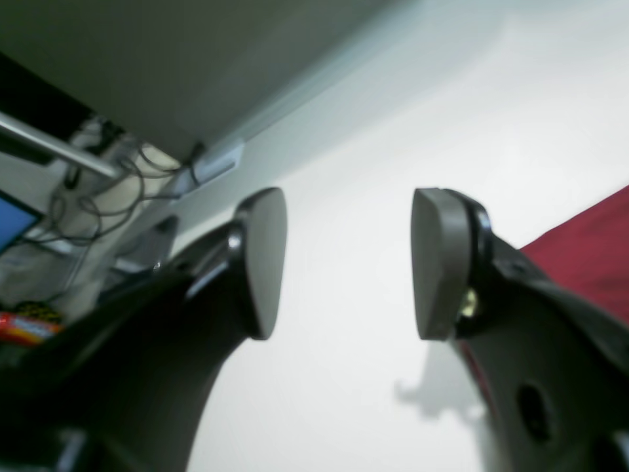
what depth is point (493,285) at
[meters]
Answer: 0.077 meters from the camera.
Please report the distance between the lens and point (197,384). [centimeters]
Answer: It's 8.1 centimeters away.
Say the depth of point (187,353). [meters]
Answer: The camera is 0.076 meters from point (187,353).
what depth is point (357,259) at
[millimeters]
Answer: 406 millimeters from the camera.
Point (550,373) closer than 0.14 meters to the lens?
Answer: Yes.
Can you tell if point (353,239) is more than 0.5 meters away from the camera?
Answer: No.
